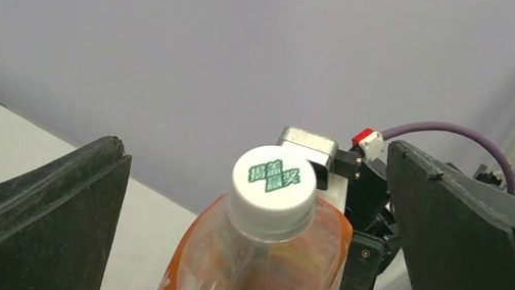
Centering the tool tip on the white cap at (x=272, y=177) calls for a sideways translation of 0.006 meters to the right.
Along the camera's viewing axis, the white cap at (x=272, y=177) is 0.150 meters out.
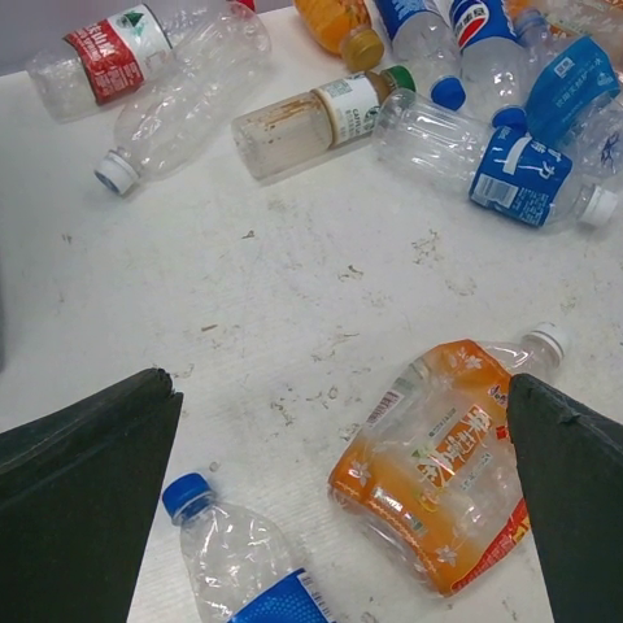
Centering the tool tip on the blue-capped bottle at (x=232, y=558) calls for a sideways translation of 0.070 meters to the left.
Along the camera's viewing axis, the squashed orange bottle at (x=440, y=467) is 0.338 meters out.
